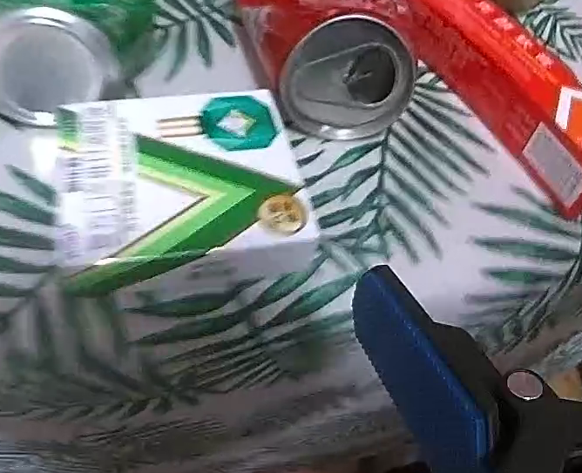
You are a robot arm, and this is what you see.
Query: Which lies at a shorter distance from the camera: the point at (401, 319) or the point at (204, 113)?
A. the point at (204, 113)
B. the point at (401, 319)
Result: B.
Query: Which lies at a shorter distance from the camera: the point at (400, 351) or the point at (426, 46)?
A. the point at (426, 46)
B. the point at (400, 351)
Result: B.
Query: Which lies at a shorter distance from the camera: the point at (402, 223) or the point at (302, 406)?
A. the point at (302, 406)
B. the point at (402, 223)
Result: B.
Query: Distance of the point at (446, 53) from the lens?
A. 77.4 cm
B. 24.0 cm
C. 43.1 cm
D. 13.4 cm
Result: B.
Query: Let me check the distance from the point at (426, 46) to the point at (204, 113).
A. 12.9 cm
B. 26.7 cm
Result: A.
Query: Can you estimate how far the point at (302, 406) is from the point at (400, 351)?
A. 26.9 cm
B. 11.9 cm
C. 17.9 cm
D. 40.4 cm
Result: C.
